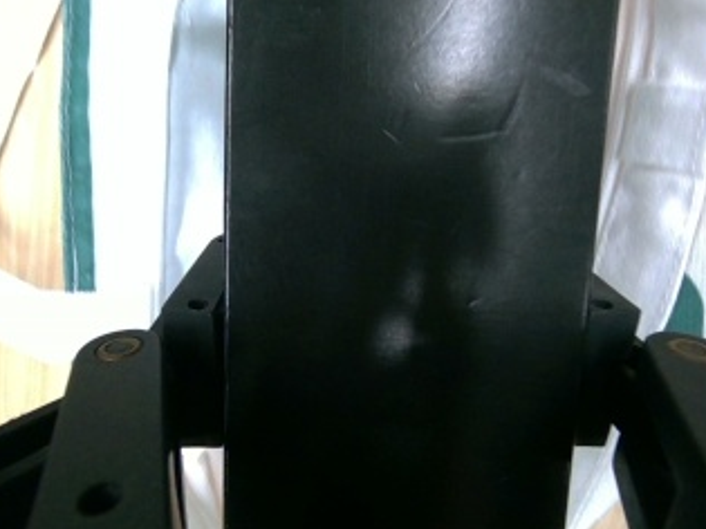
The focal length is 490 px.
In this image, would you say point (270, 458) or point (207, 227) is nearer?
point (270, 458)

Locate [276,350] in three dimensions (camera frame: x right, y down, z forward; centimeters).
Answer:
(-1.1, 1.3, 7.3)

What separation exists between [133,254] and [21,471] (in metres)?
0.118

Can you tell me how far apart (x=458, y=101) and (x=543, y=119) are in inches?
0.48

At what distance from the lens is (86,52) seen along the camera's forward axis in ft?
0.497

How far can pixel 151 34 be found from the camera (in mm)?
153

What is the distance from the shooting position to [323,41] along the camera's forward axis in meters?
0.067

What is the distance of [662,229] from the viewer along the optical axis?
5.69 inches

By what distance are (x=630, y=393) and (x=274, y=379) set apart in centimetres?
5.5

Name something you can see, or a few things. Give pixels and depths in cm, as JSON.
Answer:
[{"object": "tall black box", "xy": [420, 265], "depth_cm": 7.1}, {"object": "white cloth bag", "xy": [675, 153], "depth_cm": 13.8}]

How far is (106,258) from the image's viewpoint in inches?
6.61

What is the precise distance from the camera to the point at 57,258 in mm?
260

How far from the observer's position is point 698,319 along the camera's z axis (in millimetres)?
167

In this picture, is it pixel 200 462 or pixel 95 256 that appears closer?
pixel 95 256

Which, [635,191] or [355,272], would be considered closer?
[355,272]

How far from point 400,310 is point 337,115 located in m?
0.029

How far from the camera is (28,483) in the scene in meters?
0.064

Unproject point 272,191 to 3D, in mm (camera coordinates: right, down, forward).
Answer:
(-12, -10, 70)
